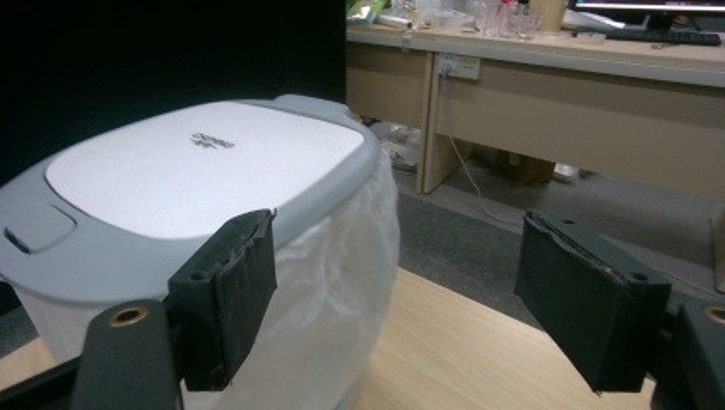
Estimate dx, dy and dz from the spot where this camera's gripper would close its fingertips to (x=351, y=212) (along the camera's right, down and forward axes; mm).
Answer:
(-14, -2, 86)

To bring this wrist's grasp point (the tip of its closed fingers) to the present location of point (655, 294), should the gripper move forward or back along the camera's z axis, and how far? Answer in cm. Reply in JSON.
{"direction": "back", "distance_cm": 4.9}

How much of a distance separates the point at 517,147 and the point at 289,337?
4.910 ft

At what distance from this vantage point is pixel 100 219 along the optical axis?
168 mm

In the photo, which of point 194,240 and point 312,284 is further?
point 312,284

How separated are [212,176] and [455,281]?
1260 millimetres

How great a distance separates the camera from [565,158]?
1.403 m

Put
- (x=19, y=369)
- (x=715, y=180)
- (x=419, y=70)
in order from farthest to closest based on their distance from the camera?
1. (x=419, y=70)
2. (x=715, y=180)
3. (x=19, y=369)

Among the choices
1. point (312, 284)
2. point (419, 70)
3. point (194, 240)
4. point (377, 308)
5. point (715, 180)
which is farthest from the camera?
point (419, 70)

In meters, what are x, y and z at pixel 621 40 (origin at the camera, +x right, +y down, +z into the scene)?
(0.906, -0.575, 1.287)

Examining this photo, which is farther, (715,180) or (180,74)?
(715,180)

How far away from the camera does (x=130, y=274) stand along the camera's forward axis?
143mm

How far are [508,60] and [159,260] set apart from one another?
142.0 centimetres

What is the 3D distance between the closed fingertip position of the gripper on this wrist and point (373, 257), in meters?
0.116

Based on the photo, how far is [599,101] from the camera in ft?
4.086

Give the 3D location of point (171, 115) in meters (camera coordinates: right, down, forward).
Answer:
(-0.139, -0.065, 0.270)

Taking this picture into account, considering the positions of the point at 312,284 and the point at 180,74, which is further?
the point at 180,74

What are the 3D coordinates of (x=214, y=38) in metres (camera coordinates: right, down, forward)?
(-0.424, -0.479, 1.064)

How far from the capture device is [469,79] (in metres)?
1.445

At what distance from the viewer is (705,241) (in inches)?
60.08

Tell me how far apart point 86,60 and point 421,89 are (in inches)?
45.63

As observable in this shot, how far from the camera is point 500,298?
1.275 metres

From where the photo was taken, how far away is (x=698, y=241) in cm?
152.6

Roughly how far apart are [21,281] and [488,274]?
54.61 inches

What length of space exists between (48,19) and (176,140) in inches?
34.24

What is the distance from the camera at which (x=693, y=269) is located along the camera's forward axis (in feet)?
4.586

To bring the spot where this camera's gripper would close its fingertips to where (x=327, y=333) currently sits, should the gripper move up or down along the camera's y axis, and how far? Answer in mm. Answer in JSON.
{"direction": "down", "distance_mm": 59}
